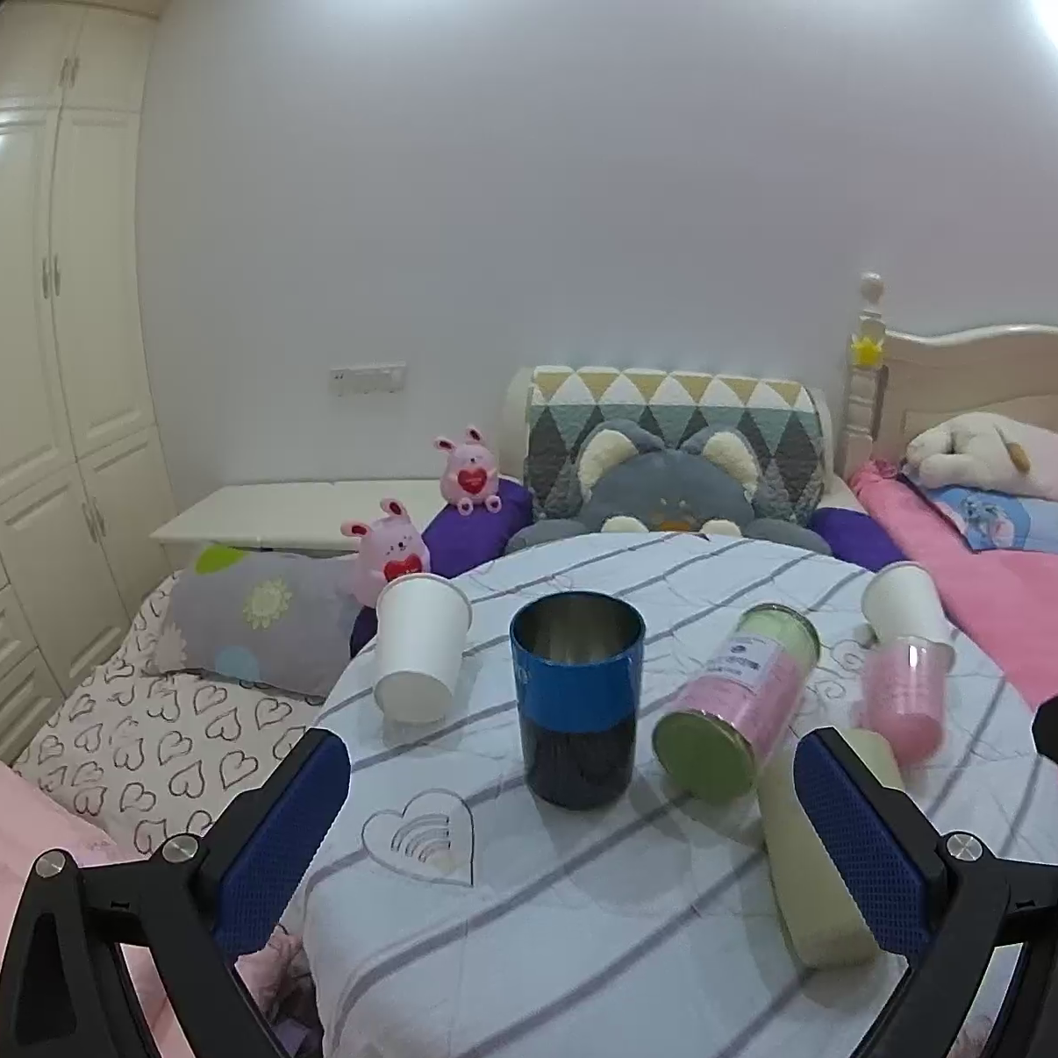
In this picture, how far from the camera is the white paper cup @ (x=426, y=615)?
~14.2 inches.
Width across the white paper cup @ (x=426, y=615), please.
~2.3 inches.
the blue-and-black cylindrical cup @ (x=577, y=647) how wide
~2.4 inches.
